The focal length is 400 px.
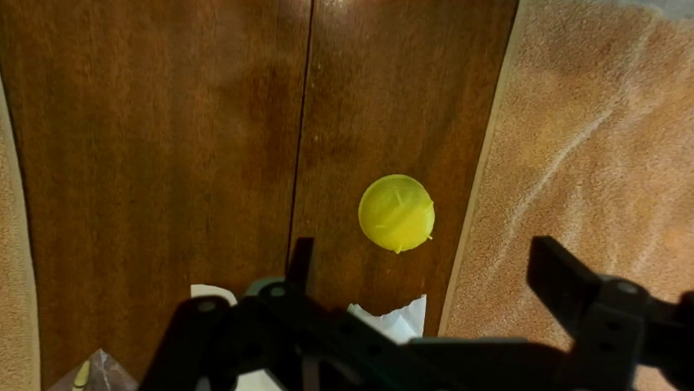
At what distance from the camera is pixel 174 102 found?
278 mm

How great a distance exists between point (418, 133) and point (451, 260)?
0.115 m

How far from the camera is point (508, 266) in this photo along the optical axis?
0.347 m

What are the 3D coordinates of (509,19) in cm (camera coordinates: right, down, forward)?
(11.7, -13.2, 29.2)

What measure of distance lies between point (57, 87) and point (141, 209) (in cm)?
9.5

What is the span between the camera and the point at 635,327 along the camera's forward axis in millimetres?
91

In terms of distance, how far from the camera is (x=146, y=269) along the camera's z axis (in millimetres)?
302

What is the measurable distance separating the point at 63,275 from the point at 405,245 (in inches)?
9.96

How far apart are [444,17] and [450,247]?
0.595ft

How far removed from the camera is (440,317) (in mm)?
358

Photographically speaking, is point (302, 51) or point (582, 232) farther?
point (582, 232)

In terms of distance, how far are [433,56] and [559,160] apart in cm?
13.2

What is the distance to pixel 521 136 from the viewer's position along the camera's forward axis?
12.30 inches

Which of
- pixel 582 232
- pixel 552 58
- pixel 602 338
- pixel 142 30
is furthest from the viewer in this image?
pixel 582 232

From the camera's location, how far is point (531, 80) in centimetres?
30.1

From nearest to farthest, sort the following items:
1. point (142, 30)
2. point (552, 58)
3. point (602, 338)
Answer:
point (602, 338) < point (142, 30) < point (552, 58)

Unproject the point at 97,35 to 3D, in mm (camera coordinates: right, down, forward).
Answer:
(-165, -107, 260)

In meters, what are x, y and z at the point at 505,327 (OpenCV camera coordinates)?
(0.145, 0.120, 0.371)

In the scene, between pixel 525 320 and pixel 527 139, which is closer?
pixel 527 139

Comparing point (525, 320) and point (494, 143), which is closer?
point (494, 143)

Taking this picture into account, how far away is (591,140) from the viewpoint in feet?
1.046

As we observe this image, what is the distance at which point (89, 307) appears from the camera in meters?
0.303

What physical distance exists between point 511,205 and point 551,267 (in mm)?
196
